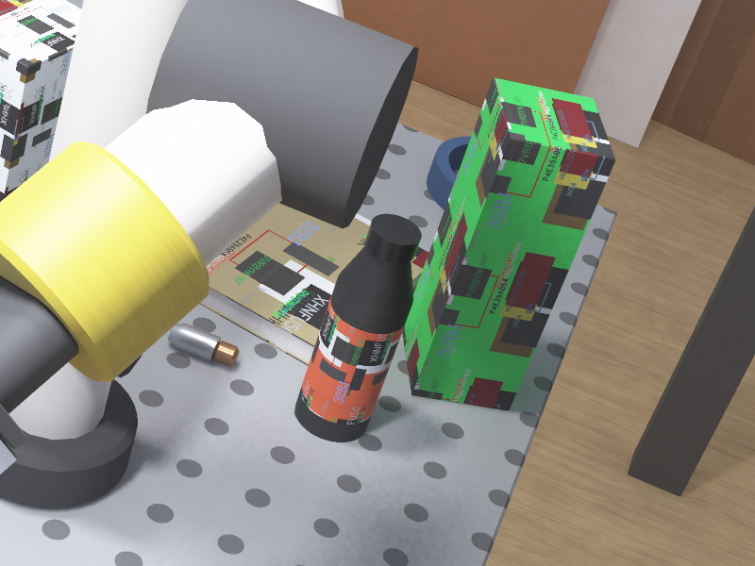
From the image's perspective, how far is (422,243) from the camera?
4.078 ft

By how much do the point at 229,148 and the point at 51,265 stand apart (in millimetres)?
78

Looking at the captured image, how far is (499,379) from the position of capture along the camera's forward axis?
3.593 ft

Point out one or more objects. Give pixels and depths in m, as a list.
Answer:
- box (505, 243): 1.031 m
- plug (203, 344): 1.059 m

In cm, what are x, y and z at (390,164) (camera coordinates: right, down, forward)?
(1.0, -9.1, 132.0)

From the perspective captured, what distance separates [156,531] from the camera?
3.081 ft

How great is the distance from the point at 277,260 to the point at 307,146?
535 mm

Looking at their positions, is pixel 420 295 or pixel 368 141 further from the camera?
pixel 420 295

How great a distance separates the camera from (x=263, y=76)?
61.2 centimetres

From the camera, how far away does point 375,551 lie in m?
0.974

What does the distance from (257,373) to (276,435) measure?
0.057 metres

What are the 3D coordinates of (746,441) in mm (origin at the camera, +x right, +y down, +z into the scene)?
(589, 254, 2741)

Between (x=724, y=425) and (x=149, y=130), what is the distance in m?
2.257

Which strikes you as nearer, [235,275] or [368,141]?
[368,141]

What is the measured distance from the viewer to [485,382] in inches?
43.13

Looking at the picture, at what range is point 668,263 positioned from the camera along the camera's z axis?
10.220 ft

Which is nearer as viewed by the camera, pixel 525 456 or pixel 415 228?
pixel 415 228

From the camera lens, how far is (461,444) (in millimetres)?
1072
